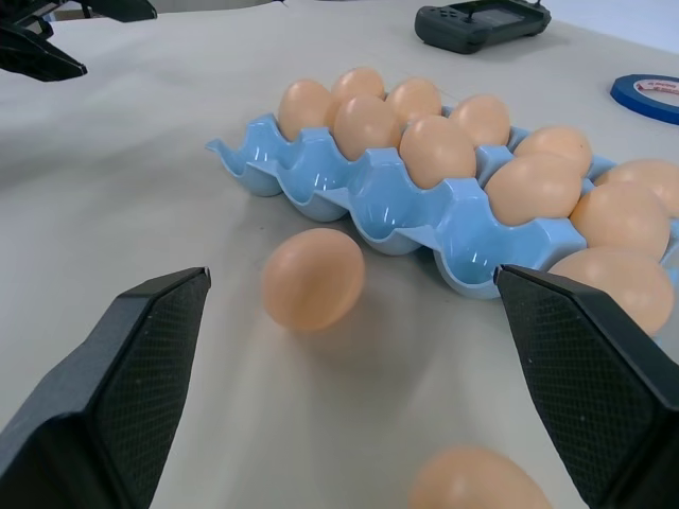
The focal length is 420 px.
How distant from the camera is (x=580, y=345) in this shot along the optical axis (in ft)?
0.228

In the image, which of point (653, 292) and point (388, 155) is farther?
point (388, 155)

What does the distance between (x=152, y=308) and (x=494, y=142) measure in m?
0.231

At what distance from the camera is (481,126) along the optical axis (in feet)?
0.811

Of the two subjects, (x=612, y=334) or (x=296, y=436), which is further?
(x=296, y=436)

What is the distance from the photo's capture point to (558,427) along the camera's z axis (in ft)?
0.246

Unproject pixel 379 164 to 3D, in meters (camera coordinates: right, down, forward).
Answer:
(0.023, -0.045, 0.213)

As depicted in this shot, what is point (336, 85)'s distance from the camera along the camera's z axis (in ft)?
0.974

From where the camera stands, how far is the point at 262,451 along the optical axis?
14.3cm

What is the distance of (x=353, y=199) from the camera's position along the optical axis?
21.8cm

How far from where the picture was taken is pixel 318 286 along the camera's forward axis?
159 millimetres

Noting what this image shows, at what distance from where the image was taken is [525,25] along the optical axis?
0.523m

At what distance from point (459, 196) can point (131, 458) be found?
0.560ft

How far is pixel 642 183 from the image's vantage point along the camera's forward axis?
0.666 feet

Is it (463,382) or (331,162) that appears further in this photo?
(331,162)

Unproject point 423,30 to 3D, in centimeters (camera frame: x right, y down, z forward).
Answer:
(11.1, -27.7, 51.6)

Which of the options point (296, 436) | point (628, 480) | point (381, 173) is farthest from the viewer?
point (381, 173)

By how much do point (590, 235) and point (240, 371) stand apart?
163mm

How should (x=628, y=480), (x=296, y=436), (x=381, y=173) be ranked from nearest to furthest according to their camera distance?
(x=628, y=480) → (x=296, y=436) → (x=381, y=173)

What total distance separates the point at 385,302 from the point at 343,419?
64 millimetres

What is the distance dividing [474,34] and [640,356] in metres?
0.510

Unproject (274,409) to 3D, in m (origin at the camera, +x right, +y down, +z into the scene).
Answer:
(-0.022, 0.058, 0.156)

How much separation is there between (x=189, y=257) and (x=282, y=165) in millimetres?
75
